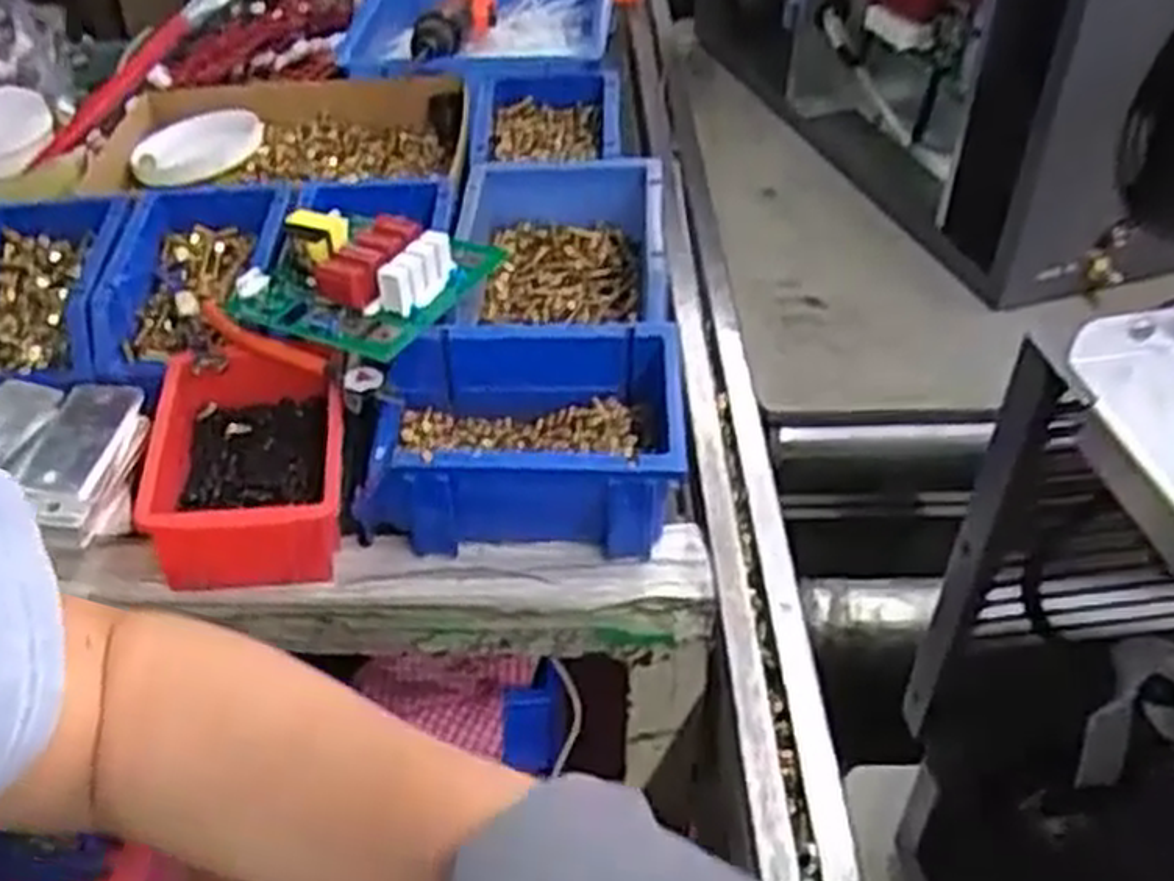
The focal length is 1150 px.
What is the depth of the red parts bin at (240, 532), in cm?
60.7
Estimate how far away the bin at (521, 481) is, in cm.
58.8
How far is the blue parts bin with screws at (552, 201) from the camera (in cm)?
68.3
